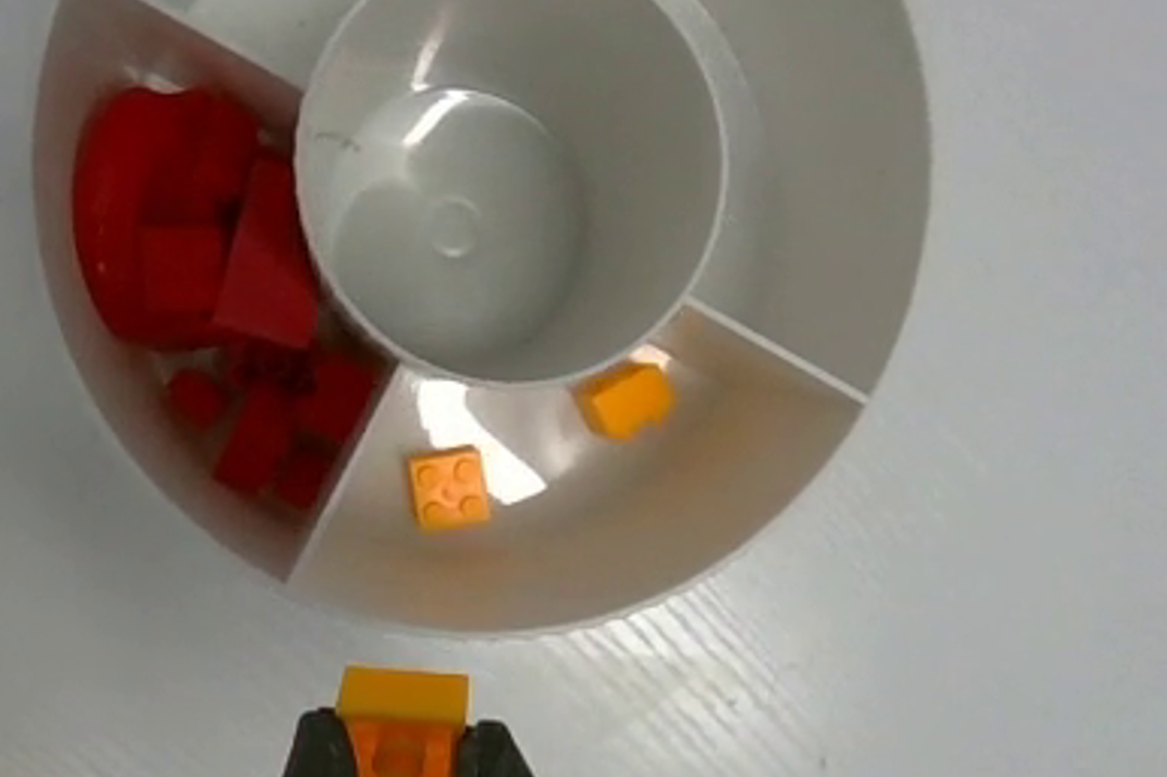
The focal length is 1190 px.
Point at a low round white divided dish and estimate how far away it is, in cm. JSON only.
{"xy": [766, 222], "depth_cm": 24.9}
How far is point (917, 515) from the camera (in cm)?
30.4
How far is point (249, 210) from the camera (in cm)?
22.1
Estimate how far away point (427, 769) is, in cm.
14.5
